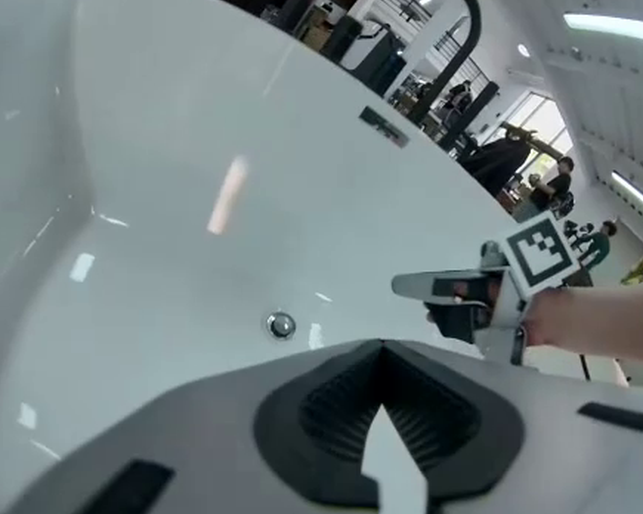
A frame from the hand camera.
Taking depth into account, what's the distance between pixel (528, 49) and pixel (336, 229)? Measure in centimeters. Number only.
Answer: 368.9
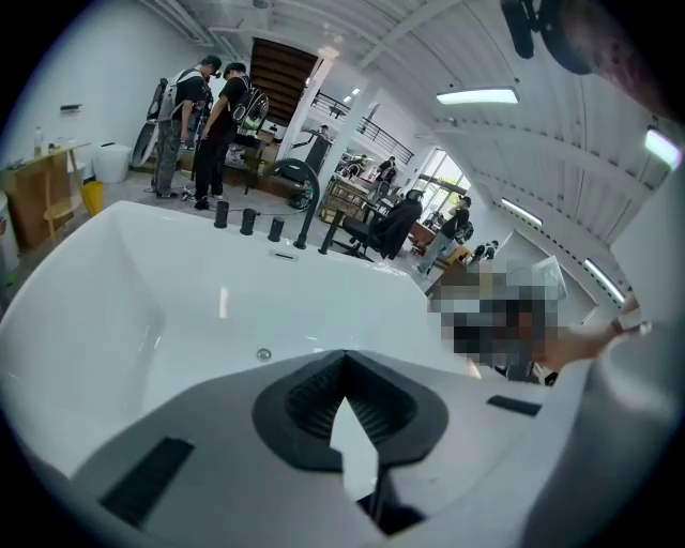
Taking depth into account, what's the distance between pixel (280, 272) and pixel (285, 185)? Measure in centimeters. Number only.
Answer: 234.3
